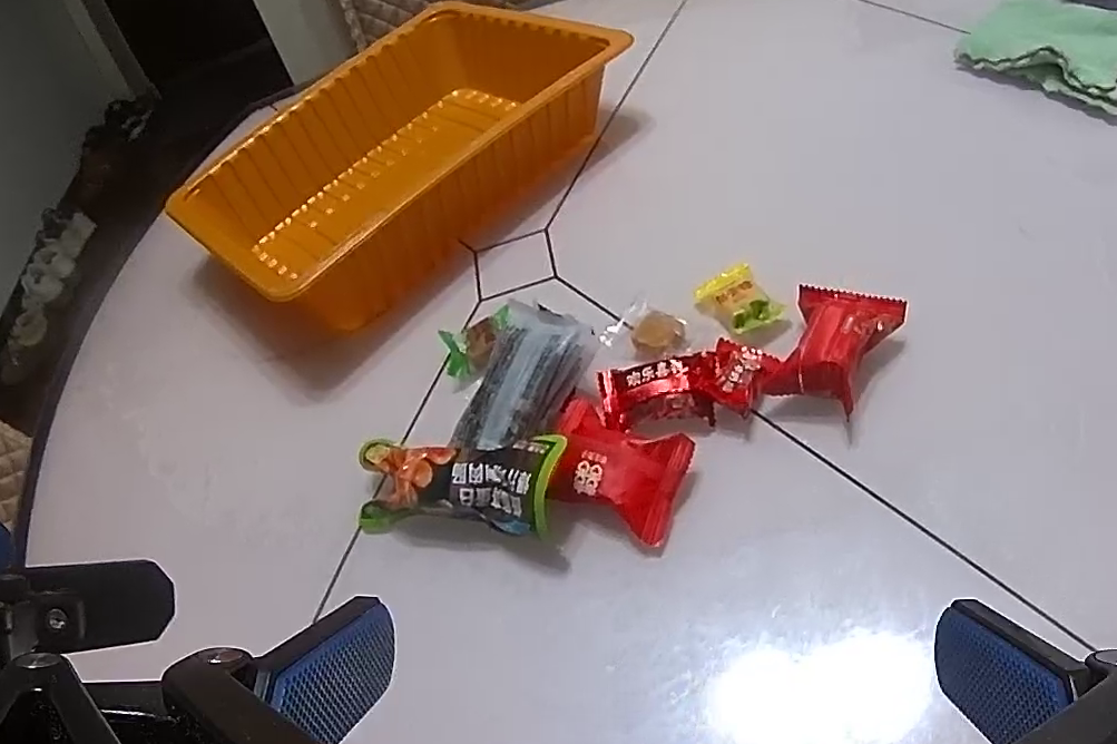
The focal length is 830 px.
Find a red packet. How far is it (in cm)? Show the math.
Location: (613, 468)
Opposite edges: (564, 452), (676, 493)
Size in pixels = sqrt((676 - 564)**2 + (493 - 452)**2) = 119 px
True size ~ 5.0 cm
Depth = focal length * true size / size in pixels = 830 * 5.0 / 119 = 34.9 cm
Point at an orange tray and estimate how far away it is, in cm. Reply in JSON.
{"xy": [334, 211], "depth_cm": 54.5}
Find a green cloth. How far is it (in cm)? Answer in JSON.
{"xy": [1077, 50], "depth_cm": 46.8}
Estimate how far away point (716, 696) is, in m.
0.299
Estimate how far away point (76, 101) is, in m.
2.297
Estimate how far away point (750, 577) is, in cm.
32.6
